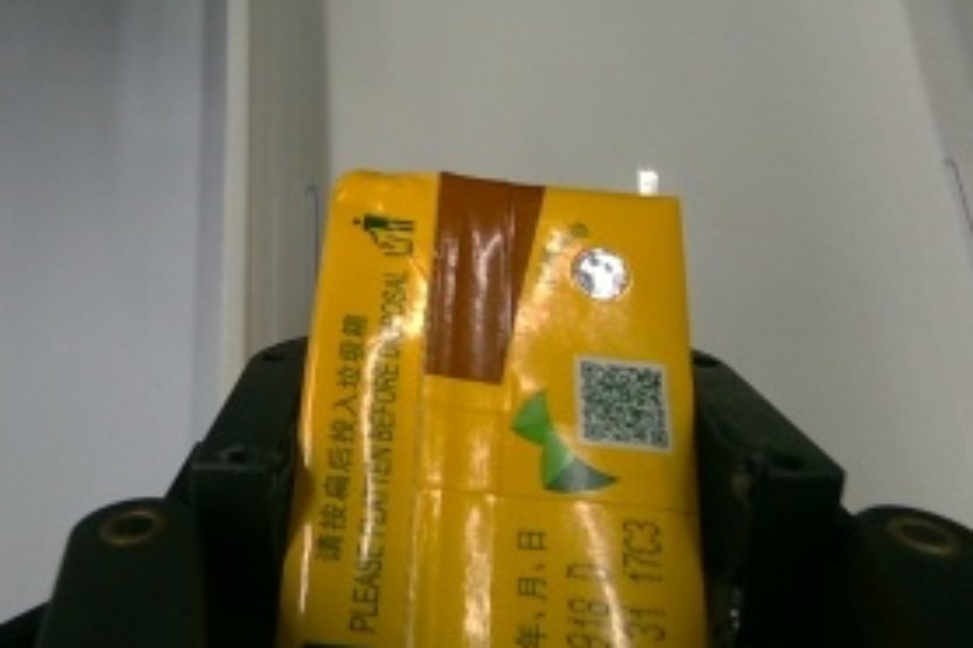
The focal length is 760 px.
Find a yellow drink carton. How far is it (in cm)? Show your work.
Position in the image: (491, 625)
Endpoints: (302, 465), (691, 465)
Size in the image = 691 − 302 = 389 px
Real size ≈ 3.9 cm
Distance from the camera = focal length × real size ÷ size in the image = 760 × 3.9 ÷ 389 = 7.6 cm
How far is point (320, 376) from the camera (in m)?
0.079
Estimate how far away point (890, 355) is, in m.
0.190
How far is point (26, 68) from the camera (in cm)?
21.7
